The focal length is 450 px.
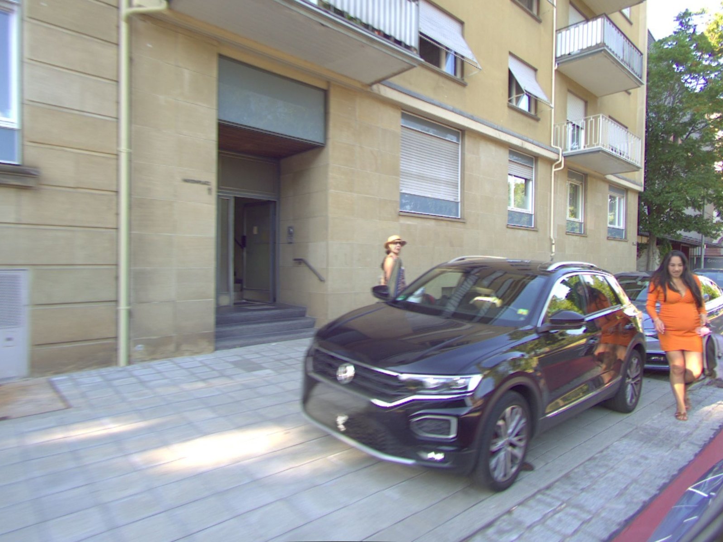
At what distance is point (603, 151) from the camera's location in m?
14.0

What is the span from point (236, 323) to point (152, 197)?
238 cm

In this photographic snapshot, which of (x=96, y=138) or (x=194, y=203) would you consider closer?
(x=96, y=138)

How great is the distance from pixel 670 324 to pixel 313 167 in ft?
19.5

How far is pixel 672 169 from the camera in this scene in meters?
22.2

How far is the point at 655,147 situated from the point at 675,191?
3.07 m

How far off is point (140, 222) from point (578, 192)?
1561 centimetres

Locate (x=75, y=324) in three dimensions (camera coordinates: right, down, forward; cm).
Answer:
(-350, 62, 535)

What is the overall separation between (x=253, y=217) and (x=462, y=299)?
595 cm

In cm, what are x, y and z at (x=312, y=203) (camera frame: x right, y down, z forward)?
(-93, -122, 841)

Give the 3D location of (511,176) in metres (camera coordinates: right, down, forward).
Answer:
(4.32, -2.63, 13.10)

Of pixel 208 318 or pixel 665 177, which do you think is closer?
pixel 208 318

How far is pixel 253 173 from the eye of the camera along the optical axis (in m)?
8.75

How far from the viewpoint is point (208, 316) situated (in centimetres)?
654

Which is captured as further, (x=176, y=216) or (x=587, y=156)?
(x=587, y=156)

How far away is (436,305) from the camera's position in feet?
13.0

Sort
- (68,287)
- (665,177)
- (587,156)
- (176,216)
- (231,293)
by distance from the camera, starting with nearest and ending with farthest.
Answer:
(68,287), (176,216), (231,293), (587,156), (665,177)

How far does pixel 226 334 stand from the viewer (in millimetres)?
7114

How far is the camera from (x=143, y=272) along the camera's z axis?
587cm

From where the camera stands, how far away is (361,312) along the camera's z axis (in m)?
3.96

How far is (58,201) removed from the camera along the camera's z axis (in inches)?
203

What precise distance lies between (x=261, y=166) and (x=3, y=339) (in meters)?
5.26

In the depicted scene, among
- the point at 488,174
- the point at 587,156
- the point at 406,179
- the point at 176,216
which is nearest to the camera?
the point at 176,216
